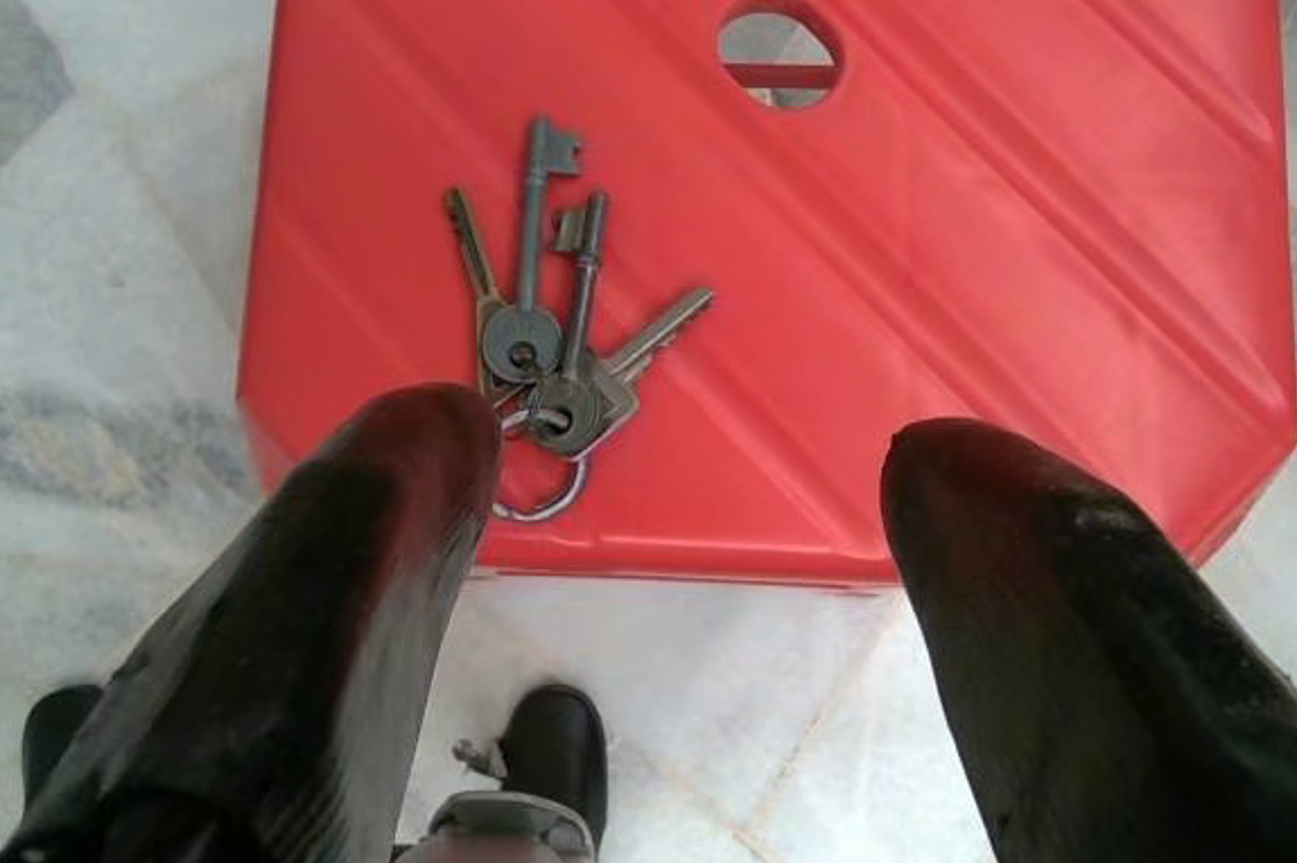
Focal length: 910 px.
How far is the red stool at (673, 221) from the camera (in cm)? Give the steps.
Real size ≈ 25.6 cm
Edges: (256, 221), (1286, 221)
Size in pixels = 1286 - 256 = 1030 px
Depth = focal length * real size / size in pixels = 910 * 25.6 / 1030 = 22.6 cm
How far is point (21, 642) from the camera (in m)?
0.615
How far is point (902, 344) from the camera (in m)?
0.218
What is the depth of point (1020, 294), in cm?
22.1
